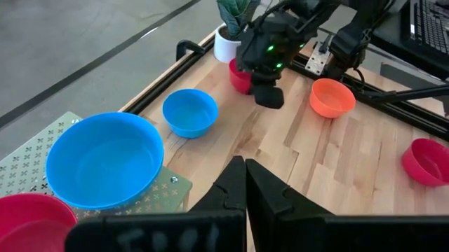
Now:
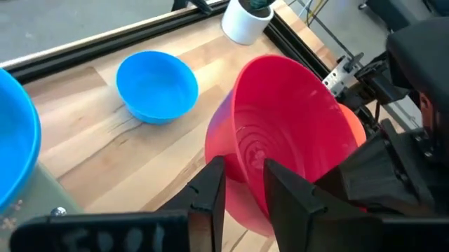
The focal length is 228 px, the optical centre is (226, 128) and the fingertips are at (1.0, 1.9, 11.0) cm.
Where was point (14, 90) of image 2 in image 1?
[137, 121]
